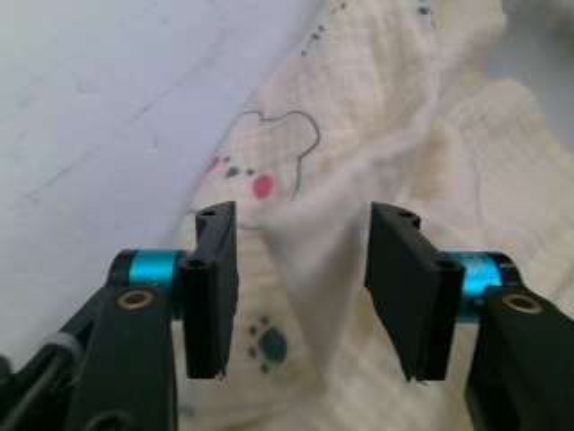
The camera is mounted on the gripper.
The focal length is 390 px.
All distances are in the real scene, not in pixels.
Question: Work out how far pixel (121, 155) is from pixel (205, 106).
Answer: 4.1 centimetres.

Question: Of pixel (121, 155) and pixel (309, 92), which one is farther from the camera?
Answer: Pixel (309, 92).

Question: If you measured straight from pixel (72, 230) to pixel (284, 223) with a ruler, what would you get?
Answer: 6.9 centimetres.

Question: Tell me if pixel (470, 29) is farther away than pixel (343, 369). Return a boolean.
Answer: True

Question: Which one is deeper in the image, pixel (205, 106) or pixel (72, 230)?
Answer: Pixel (205, 106).

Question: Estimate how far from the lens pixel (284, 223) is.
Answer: 12.3 centimetres.

